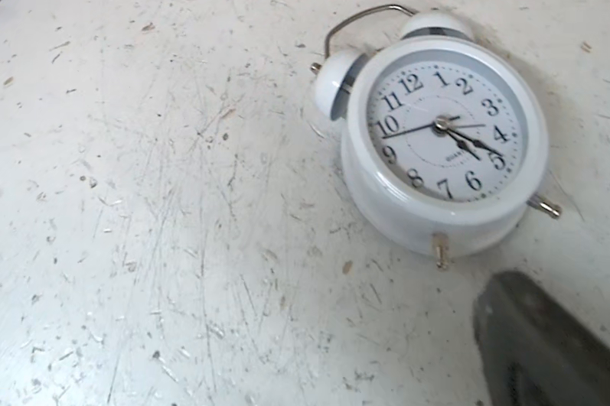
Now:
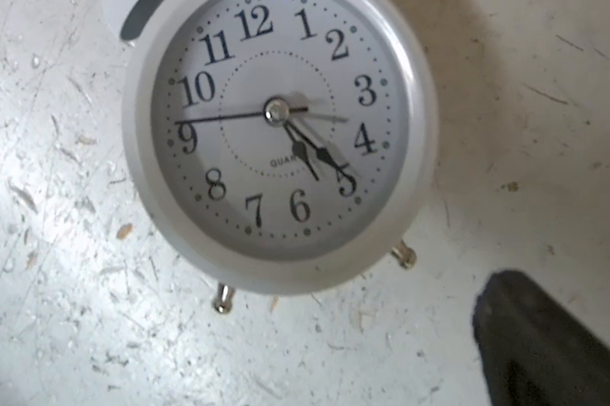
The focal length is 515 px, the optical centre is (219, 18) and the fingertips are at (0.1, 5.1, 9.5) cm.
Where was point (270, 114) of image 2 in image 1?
[438, 126]
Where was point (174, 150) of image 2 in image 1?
[384, 162]
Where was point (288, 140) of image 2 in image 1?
[453, 141]
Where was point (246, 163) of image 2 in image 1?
[430, 162]
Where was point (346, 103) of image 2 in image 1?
[480, 116]
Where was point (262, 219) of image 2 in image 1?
[451, 193]
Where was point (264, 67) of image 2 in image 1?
[424, 106]
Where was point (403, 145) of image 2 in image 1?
[525, 133]
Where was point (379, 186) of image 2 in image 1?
[518, 159]
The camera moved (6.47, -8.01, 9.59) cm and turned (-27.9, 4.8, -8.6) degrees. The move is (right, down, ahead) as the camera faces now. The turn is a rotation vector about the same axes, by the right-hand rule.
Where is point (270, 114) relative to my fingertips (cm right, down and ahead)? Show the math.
In image 1: (438, 126)
Lens distortion: small
Without the rotation = (438, 126) rotated by (27.9, -4.8, 8.6) degrees = (390, -100)
Parallax in y = -100 - 114 = -214 px
Pixels from centre = -100 - 18 = -118 px
Depth = (focal length × move down - pixels from centre × move ahead) / parallax = (515 × (-8.01) - (-118) × 9.59) / (-214) = (-4125.15 - (-1131.62)) / (-214) = -2993.53 / (-214) = 14.0 cm
Right of the camera ≈ 1.4 cm
Down from the camera ≈ 2.4 cm
From the fingertips = (right, down, depth) - fingertips = (1.4, 2.4, 14.0) - (0.1, 5.1, 9.5) = (1.3, -2.7, 4.5) cm
Would the fingertips close on that exact spot? no
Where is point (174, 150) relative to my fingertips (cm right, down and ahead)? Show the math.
In image 1: (384, 162)
Lens distortion: small
Without the rotation = (384, 162) rotated by (27.9, -4.8, 8.6) degrees = (330, -75)
Parallax in y = -75 - 150 = -225 px
Pixels from centre = -75 - 18 = -93 px
Depth = (focal length × move down - pixels from centre × move ahead) / parallax = (515 × (-8.01) - (-93) × 9.59) / (-225) = (-4125.15 - (-891.87)) / (-225) = -3233.28 / (-225) = 14.4 cm
Right of the camera ≈ -1.2 cm
Down from the camera ≈ 3.4 cm
From the fingertips = (right, down, depth) - fingertips = (-1.2, 3.4, 14.4) - (0.1, 5.1, 9.5) = (-1.3, -1.7, 4.9) cm
Would the fingertips close on that exact spot? no
